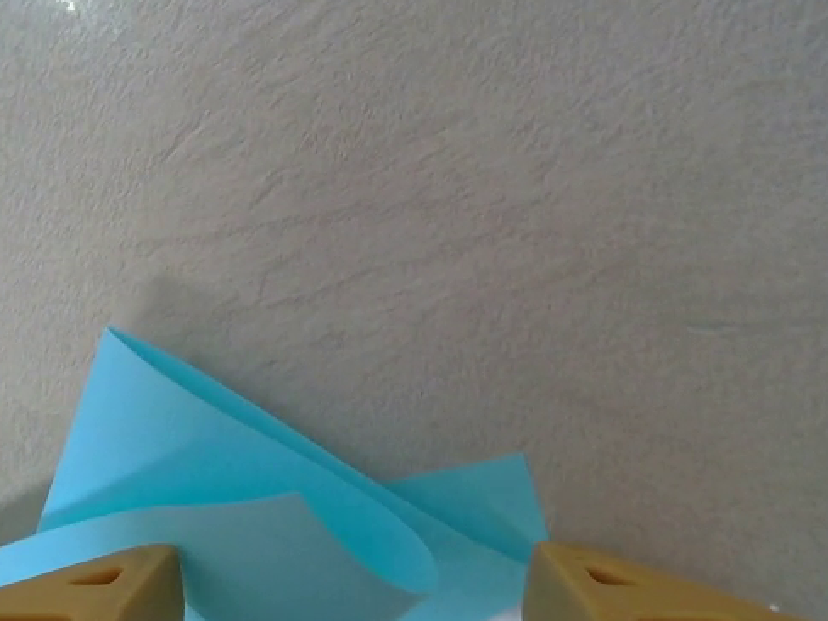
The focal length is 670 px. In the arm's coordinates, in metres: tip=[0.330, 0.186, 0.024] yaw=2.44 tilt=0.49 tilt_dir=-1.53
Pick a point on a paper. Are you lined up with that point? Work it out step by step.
Paper: pixel (360, 574)
Where the gripper would land: (359, 569)
Error right in the picture ≈ 0.000 m
Error up in the picture ≈ -0.001 m
Picture right, in the arm's axes = (cos(yaw), sin(yaw)) = (cos(2.44), sin(2.44)) = (-0.764, 0.645)
Picture up, in the arm's axes = (-sin(yaw), cos(yaw)) = (-0.645, -0.764)
Move = error right * picture right + error up * picture up = 0.000 * (-0.764, 0.645) + (-0.001) * (-0.645, -0.764) = (0.001, 0.001) m
Goal = tip + move = (0.330, 0.186) + (0.001, 0.001) = (0.331, 0.187) m
Distance to move = sqrt(0.001^2 + 0.001^2) = 0.001 m
Lined up (within 0.02 m)? 0.001 < 0.02, so yes
